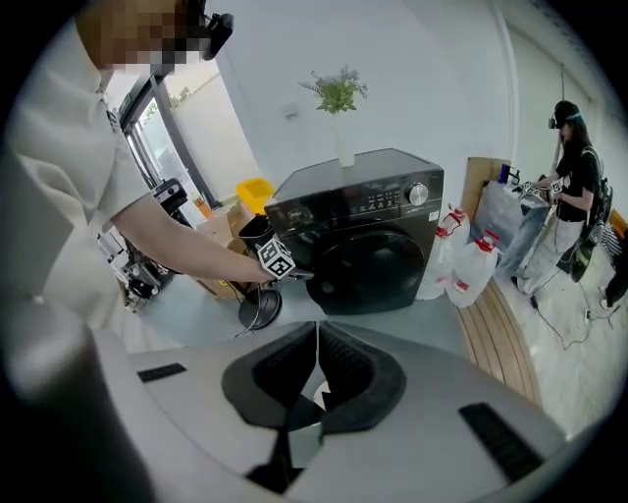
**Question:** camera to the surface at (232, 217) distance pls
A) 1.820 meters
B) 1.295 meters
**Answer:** B

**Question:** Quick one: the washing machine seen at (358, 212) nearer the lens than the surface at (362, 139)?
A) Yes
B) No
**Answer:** A

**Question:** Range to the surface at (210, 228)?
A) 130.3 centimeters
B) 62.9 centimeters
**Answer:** A

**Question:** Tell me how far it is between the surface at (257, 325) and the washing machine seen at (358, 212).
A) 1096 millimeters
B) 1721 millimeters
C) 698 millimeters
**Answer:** A

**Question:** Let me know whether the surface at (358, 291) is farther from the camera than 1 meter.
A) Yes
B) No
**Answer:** B

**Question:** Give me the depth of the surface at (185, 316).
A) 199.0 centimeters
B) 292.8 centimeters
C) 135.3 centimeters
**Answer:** C

